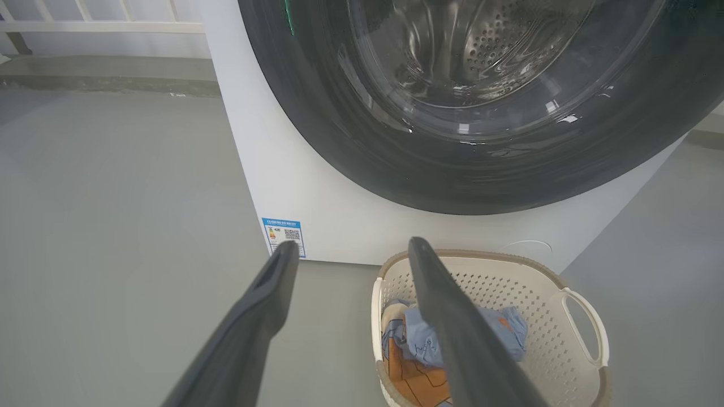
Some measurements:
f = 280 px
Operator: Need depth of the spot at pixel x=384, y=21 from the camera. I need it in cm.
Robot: 29.2
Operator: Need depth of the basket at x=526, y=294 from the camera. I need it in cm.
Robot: 44.8
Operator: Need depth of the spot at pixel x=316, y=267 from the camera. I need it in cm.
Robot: 55.8
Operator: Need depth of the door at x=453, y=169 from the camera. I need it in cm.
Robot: 34.4
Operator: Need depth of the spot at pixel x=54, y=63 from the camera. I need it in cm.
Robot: 103.6
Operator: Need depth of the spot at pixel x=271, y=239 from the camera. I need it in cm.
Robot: 50.6
